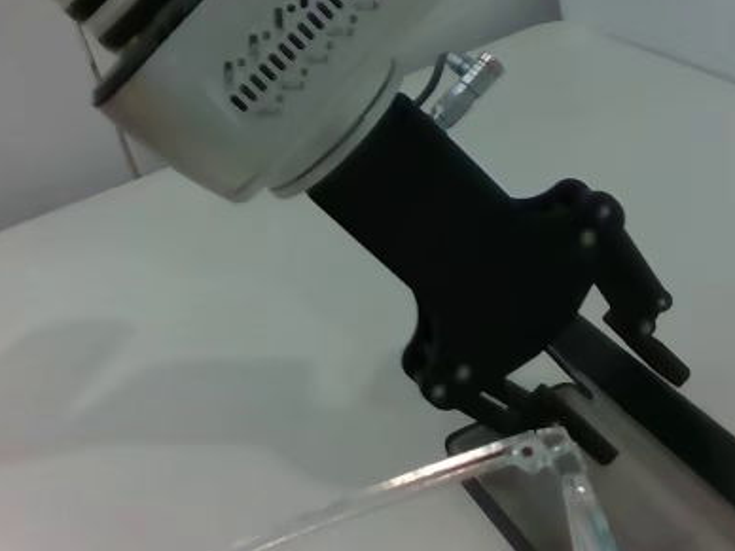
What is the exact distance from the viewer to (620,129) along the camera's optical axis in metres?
0.738

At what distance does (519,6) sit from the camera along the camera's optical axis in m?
0.953

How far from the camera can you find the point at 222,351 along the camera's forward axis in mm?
618

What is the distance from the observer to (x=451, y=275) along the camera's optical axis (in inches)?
14.29

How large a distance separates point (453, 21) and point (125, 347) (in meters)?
0.433

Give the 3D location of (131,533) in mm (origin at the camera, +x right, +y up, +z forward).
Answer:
(-103, -113, 514)

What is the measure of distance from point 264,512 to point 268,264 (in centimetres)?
21.4

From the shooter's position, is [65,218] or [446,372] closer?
[446,372]

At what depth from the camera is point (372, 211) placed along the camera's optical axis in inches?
13.75

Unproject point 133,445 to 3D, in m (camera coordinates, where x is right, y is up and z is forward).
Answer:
(-0.114, -0.083, 0.567)

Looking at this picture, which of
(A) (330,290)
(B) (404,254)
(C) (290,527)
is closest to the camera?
(B) (404,254)

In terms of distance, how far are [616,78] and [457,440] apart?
1.318 feet

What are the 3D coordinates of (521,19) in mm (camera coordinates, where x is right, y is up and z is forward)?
(130, 216, 958)

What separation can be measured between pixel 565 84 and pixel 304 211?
0.221m

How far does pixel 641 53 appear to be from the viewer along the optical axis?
841mm

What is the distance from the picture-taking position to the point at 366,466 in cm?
51.2

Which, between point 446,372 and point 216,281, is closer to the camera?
point 446,372

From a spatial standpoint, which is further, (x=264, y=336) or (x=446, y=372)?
(x=264, y=336)

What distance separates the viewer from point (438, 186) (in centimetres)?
35.0

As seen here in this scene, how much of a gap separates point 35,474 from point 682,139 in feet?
1.399

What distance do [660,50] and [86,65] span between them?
0.415 m

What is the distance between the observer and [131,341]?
2.130 feet

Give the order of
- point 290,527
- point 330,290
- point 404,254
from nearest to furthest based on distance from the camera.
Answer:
point 404,254 < point 290,527 < point 330,290
